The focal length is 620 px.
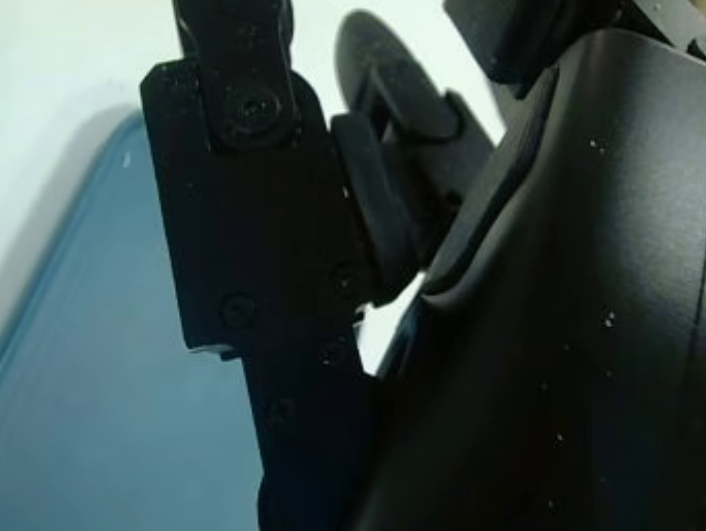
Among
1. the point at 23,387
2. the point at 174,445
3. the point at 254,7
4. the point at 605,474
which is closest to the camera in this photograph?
the point at 605,474

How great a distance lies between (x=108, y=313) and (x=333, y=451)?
0.190m

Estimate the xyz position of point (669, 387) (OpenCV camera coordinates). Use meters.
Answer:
(0.031, 0.012, 0.062)

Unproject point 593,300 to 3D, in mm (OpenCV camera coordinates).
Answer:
(25, 4, 63)

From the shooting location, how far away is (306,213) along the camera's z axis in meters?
0.079

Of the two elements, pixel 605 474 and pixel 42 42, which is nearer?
pixel 605 474

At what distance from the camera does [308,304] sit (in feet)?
0.251

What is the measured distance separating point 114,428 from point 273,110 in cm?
19.4

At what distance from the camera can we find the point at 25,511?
0.708 ft

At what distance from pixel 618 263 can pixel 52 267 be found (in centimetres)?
21.1

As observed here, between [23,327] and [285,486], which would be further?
[23,327]

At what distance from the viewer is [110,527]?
23.7 cm

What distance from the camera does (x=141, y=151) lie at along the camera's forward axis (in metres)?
0.263

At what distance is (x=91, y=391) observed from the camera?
0.775 feet

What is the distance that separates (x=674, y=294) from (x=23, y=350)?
8.33 inches

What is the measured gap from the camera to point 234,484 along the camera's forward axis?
0.924 feet

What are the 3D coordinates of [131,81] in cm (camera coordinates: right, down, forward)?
(-9.6, -7.9, 26.6)

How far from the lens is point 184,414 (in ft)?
0.873

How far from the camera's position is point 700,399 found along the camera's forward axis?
0.062m

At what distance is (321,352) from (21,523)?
0.184 meters

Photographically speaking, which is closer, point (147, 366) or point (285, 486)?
point (285, 486)

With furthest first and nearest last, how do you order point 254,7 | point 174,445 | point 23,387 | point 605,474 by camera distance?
point 174,445
point 23,387
point 254,7
point 605,474

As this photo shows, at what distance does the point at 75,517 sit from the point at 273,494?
184mm
